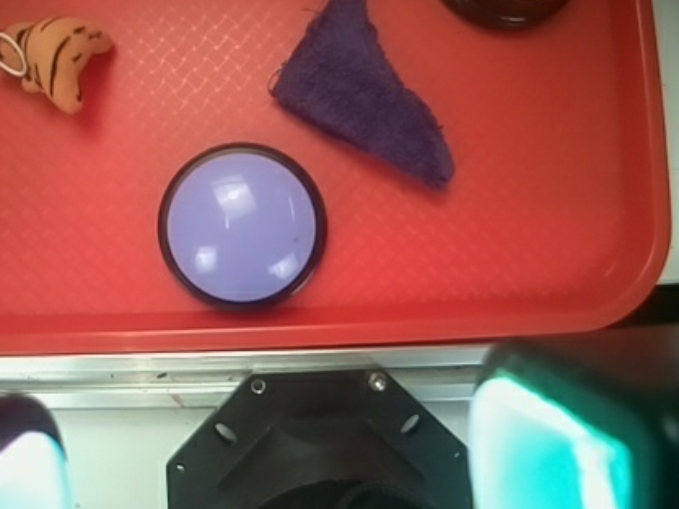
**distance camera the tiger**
24.4cm.

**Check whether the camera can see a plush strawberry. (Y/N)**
N.

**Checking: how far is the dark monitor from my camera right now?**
No dark monitor in view.

